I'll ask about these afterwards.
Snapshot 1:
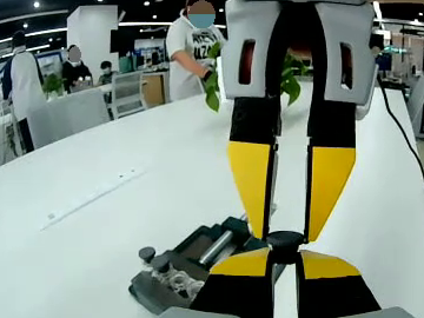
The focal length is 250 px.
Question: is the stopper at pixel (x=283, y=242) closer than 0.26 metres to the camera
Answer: yes

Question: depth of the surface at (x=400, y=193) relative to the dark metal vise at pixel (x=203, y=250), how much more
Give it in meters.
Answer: 0.061 metres

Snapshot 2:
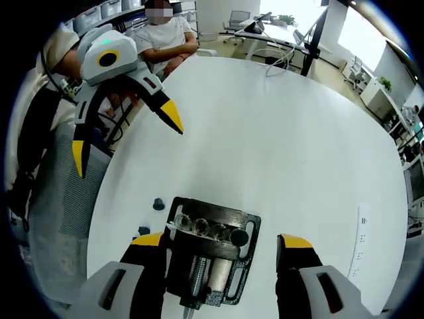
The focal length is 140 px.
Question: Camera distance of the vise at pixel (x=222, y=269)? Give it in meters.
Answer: 0.149 metres

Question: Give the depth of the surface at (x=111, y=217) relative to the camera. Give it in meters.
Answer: 0.198 metres

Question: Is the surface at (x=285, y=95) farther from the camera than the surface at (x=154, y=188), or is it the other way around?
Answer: the surface at (x=285, y=95)

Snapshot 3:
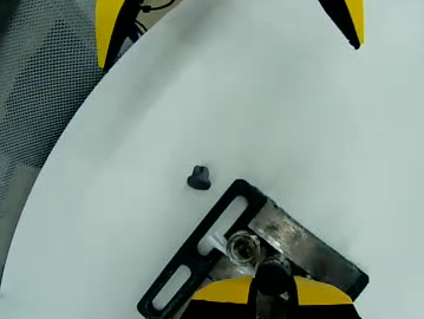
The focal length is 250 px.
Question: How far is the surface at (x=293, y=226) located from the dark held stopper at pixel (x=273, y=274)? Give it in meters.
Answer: 0.038 metres

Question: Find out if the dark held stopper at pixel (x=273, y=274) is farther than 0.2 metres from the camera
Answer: no

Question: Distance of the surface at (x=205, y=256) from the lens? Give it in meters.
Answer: 0.189 metres

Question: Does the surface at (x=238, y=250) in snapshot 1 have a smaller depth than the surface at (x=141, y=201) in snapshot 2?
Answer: no

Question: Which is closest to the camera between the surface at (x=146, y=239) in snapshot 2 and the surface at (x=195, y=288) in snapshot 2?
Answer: the surface at (x=146, y=239) in snapshot 2

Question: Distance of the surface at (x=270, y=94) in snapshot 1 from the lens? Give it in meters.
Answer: 0.118 metres

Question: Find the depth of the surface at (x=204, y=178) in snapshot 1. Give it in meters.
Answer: 0.507 metres

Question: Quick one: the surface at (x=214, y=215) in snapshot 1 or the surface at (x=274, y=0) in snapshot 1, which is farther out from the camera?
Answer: the surface at (x=214, y=215) in snapshot 1

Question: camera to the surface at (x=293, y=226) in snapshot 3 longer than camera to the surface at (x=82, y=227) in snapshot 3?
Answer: no

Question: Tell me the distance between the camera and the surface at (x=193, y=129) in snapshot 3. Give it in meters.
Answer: 0.212 metres

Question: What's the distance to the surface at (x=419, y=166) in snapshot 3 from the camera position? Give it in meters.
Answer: 0.165 metres

